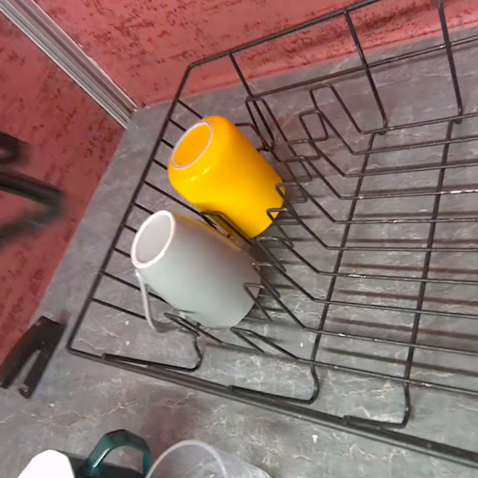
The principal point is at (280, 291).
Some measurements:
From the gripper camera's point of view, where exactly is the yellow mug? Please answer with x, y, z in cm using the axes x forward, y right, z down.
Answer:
(39.0, -5.3, -9.4)
